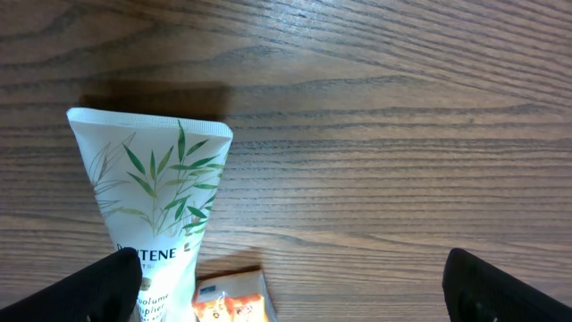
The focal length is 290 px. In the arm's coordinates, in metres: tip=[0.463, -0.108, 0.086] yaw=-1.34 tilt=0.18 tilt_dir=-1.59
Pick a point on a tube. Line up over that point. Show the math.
Tube: at (153, 189)
Spot straight below the gripper: (260, 145)
Offset right in the image ≈ -0.055 m
Offset up in the image ≈ -0.006 m
Image right, in the arm's axes = (cos(yaw), sin(yaw)) = (cos(-1.34), sin(-1.34)) = (0.229, -0.973)
Image up, in the arm's axes = (-sin(yaw), cos(yaw)) = (0.973, 0.229)
Move = offset right × image right + offset up × image up = -0.055 × (0.229, -0.973) + (-0.006) × (0.973, 0.229) = (-0.018, 0.052) m
Goal = tip + move = (0.463, -0.108) + (-0.018, 0.052) = (0.445, -0.056) m
Length of the move = √((-0.018)² + 0.052²) = 0.055 m
Lined up to begin with (within 0.02 m)? 0.055 ≥ 0.02, so no
